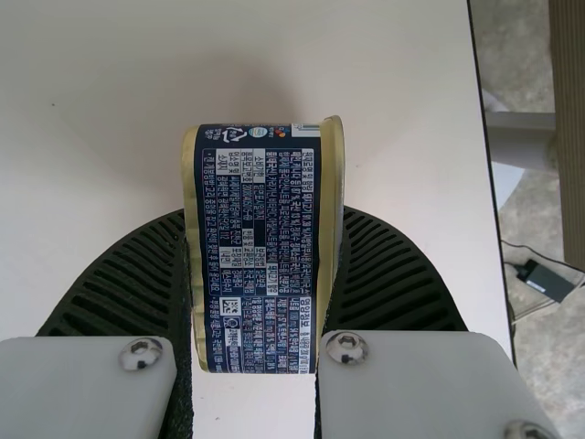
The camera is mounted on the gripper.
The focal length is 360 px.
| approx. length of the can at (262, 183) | 8.1 cm |
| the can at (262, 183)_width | 4.5 cm |
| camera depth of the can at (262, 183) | 10.3 cm |
